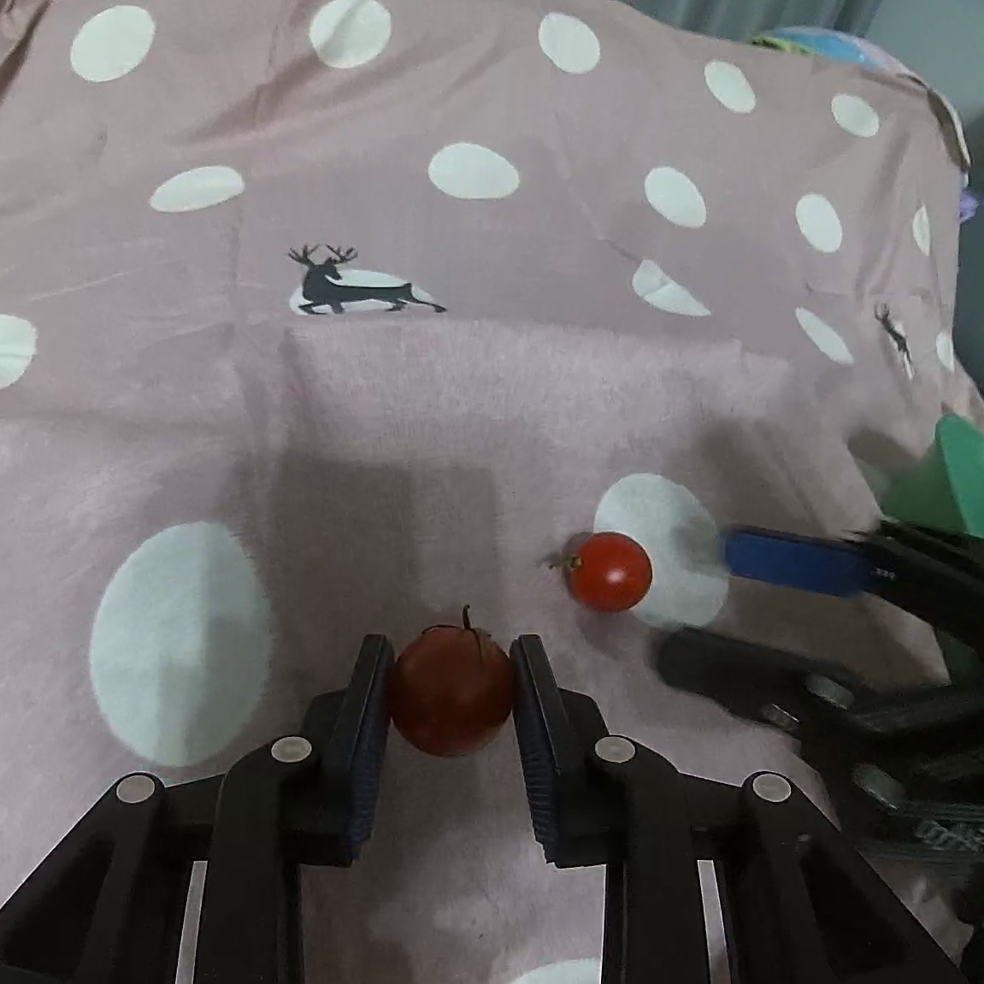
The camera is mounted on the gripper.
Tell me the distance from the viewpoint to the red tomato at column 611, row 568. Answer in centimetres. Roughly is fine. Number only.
17
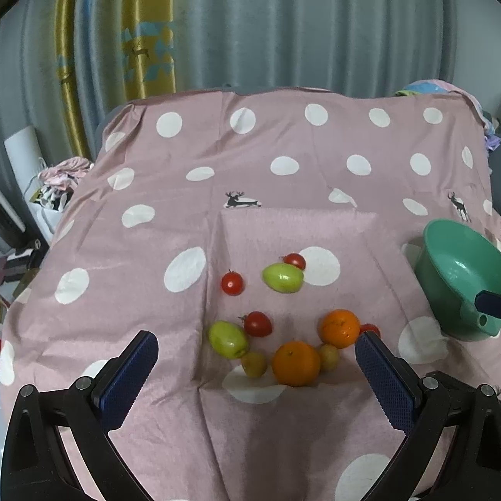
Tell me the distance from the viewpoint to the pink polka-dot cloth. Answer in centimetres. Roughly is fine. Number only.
48
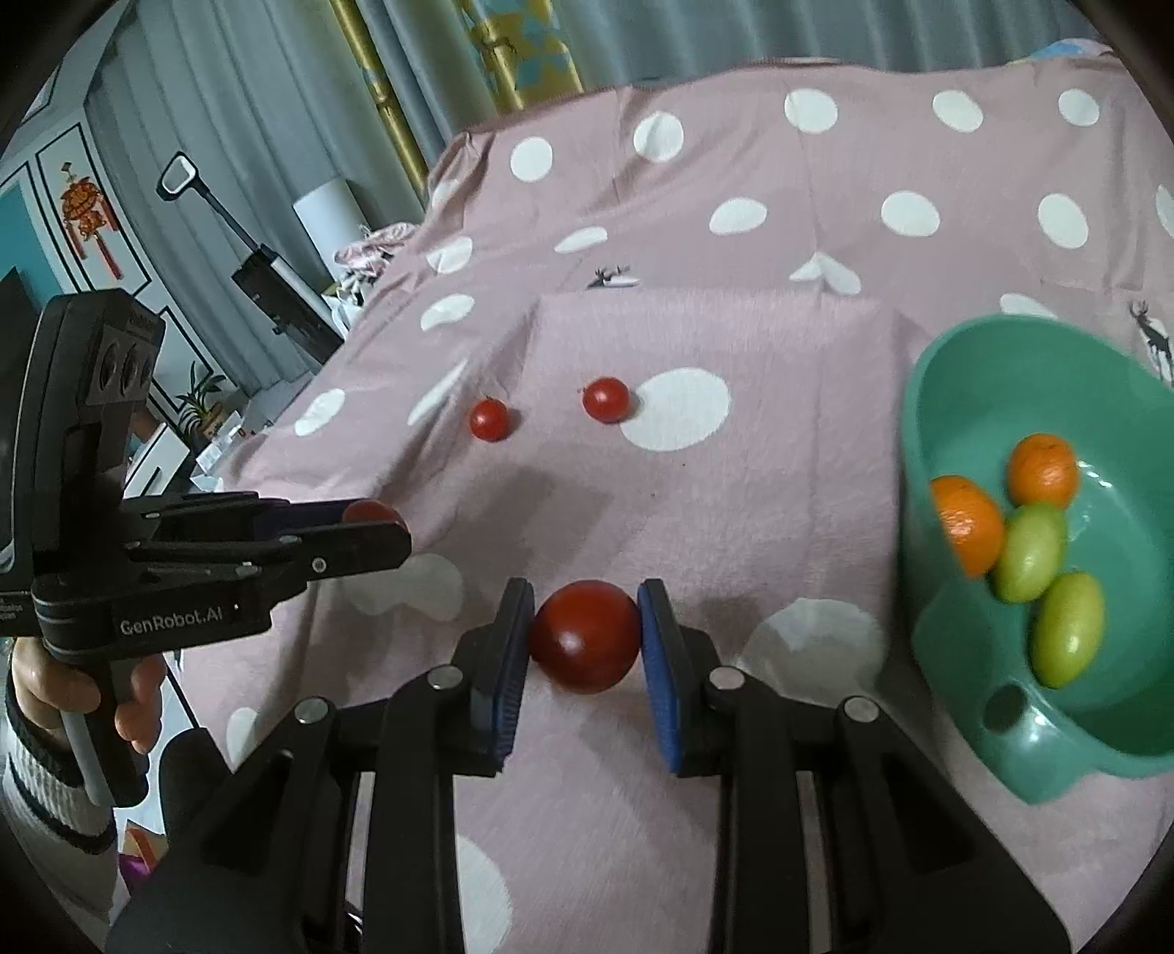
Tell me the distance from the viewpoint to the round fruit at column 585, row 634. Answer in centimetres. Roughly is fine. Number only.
10
